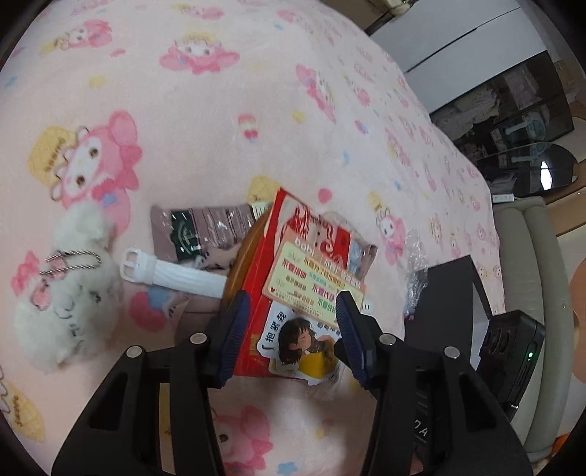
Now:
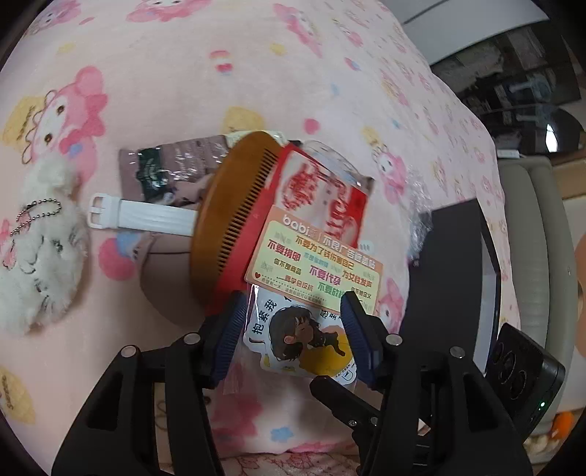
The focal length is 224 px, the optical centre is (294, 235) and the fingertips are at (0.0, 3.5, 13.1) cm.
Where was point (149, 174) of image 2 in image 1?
[182, 238]
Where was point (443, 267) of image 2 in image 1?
[437, 320]
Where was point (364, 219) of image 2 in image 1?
[366, 279]
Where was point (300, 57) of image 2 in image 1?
[318, 124]
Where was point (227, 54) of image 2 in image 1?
[254, 119]
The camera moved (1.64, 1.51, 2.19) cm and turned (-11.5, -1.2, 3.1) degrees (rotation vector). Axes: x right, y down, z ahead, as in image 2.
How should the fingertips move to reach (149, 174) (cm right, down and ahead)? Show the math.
Match in image 1: (182, 238)
Lens distortion: too large to triangulate
Depth ~ 11.1 cm
Right of the camera ~ -8.8 cm
Down from the camera ~ -3.7 cm
Offset = (right, down, depth) - fingertips = (-8.8, -3.7, 11.1) - (0.0, 3.5, 13.1) = (-8.8, -7.2, -2.0) cm
Would the fingertips close on that exact spot? no
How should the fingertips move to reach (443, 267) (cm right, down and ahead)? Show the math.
Match in image 1: (437, 320)
Lens distortion: too large to triangulate
Depth ~ 23.3 cm
Right of the camera ~ 18.7 cm
Down from the camera ~ 3.9 cm
Offset = (right, down, depth) - fingertips = (18.7, 3.9, 23.3) - (0.0, 3.5, 13.1) = (18.7, 0.4, 10.2) cm
Would the fingertips close on that exact spot? no
